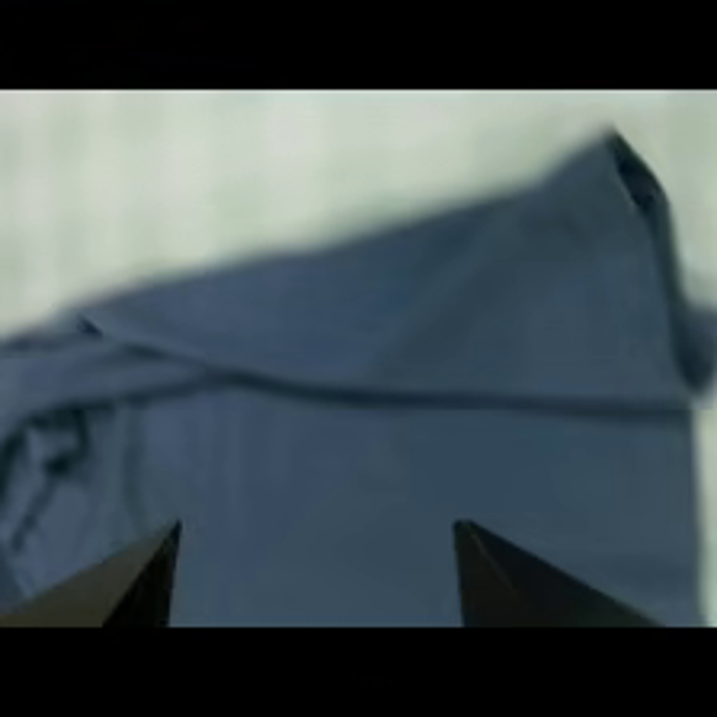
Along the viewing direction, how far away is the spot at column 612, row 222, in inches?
11.1 inches
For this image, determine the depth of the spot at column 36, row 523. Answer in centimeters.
46.3 centimeters
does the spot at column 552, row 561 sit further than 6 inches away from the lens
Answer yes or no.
Yes
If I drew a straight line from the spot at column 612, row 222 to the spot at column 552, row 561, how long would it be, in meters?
0.140 meters
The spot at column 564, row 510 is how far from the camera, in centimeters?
30.5 centimeters
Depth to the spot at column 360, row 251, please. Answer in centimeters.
35.1 centimeters
